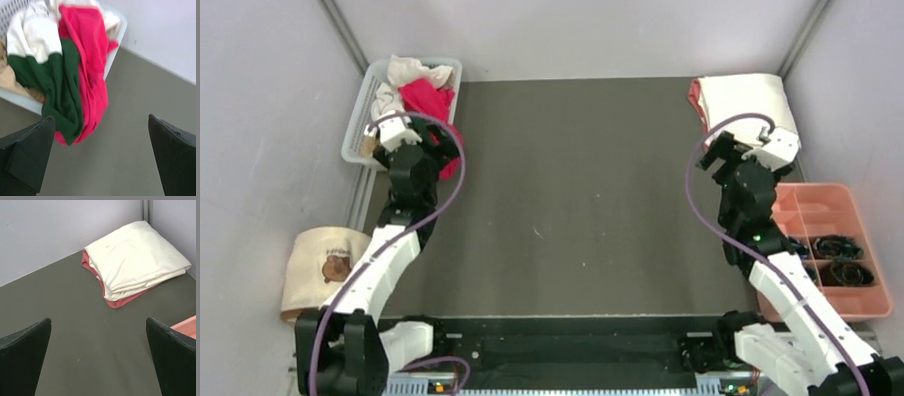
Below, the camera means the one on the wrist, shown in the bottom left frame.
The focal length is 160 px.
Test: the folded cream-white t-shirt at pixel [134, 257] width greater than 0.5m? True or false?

False

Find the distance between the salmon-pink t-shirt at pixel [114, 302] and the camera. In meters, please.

0.419

